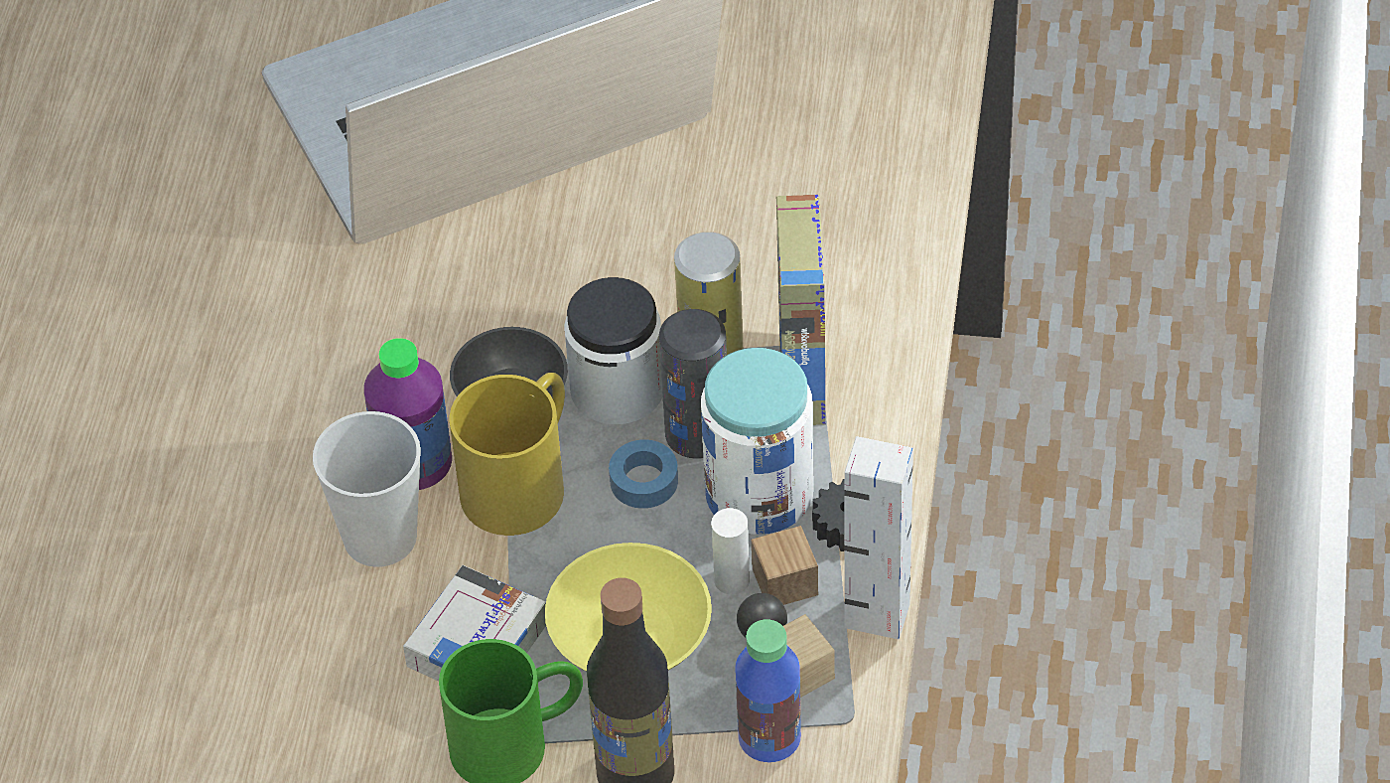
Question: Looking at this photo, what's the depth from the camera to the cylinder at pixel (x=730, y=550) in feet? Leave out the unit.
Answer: 9.6

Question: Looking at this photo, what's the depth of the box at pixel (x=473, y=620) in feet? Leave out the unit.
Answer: 9.6

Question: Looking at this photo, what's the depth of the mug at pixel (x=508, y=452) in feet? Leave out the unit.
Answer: 10.1

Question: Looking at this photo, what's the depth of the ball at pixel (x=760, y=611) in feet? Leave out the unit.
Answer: 9.6

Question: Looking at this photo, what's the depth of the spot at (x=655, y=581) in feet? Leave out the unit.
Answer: 9.7

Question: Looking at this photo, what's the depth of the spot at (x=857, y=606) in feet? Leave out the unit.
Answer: 9.6

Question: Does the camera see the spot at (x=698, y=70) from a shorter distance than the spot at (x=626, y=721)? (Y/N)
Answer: N.

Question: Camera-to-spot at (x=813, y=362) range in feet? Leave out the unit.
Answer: 9.9

